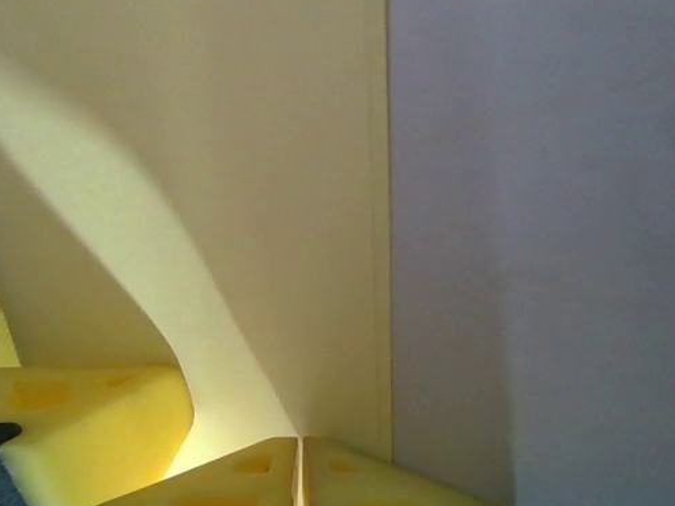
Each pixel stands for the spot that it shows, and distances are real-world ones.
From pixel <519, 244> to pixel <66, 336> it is 3.7 in.
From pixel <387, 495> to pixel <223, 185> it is 1.9 in.
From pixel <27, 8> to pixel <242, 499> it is 3.2 in.
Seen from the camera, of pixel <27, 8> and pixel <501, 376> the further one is pixel <27, 8>.
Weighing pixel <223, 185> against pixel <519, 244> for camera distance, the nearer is pixel <519, 244>.
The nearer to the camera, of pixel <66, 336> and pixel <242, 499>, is pixel <242, 499>.
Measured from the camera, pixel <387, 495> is 2.8 in away.
